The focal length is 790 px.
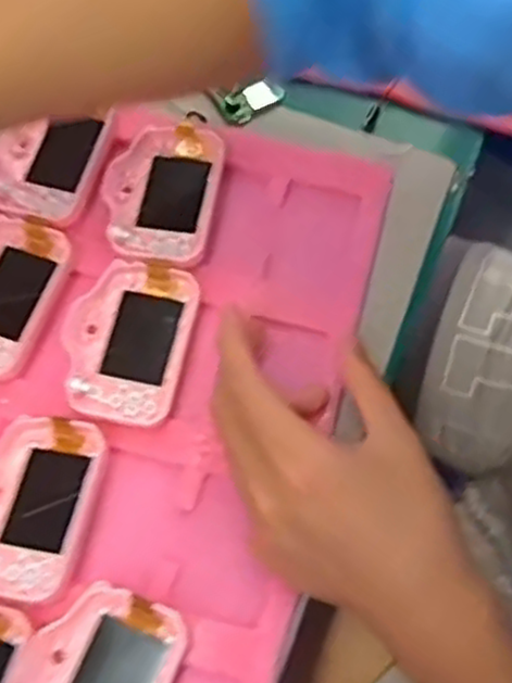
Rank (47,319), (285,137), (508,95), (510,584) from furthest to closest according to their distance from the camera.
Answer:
(510,584)
(285,137)
(47,319)
(508,95)

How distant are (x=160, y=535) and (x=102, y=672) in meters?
0.064

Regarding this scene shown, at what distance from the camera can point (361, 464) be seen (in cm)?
33.9

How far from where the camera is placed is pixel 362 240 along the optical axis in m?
0.433

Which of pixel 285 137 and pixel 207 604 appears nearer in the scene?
pixel 207 604

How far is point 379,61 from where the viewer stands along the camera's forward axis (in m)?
0.319

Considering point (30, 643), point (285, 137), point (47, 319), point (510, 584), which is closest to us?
point (30, 643)

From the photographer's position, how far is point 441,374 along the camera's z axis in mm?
588

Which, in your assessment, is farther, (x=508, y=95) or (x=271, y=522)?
(x=271, y=522)

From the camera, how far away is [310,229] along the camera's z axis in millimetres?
438

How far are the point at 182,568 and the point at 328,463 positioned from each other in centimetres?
10.1

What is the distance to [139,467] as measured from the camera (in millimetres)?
397

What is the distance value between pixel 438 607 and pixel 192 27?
0.260 m

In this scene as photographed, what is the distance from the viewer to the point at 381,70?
1.060ft

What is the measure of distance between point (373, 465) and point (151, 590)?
126 mm

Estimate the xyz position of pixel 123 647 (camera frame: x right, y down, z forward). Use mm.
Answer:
(-60, 140, 373)

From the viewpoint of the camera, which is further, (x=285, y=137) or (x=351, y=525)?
(x=285, y=137)

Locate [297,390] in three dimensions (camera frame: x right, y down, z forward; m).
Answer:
(0.021, 0.024, 0.403)

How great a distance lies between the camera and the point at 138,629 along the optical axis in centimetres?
36.8

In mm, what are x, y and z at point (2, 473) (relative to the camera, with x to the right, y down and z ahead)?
(-124, 65, 401)

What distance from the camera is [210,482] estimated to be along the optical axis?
395 millimetres

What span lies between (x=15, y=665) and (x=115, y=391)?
13.0cm

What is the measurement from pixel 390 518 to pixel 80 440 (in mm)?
159
